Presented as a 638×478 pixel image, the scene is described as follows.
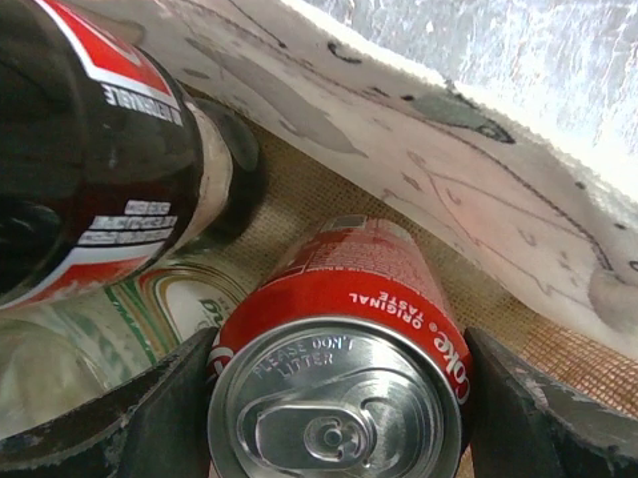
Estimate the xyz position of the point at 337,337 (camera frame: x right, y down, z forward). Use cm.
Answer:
(0.4, 2.0, 10.5)

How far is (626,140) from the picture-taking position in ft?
0.70

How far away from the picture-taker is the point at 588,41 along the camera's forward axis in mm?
211

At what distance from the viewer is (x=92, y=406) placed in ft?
0.30

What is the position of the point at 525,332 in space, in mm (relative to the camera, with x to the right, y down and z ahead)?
(85, 38, 207)

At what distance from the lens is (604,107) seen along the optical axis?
0.21 meters

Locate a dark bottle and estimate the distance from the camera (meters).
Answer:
(35, 125), 0.081 meters

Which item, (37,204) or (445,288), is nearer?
(37,204)

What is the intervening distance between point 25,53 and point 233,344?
6.3 centimetres

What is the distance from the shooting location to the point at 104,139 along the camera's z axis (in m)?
0.09

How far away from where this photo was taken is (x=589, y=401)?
3.41 inches

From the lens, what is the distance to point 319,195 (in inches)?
8.83

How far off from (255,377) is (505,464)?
2.06 inches

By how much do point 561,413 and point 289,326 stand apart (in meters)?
0.05

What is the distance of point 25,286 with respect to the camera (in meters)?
0.09

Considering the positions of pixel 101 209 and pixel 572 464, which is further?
pixel 101 209

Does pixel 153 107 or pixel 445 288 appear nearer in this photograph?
pixel 153 107

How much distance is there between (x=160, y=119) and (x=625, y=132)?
19.2cm

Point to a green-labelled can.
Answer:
[169, 302]
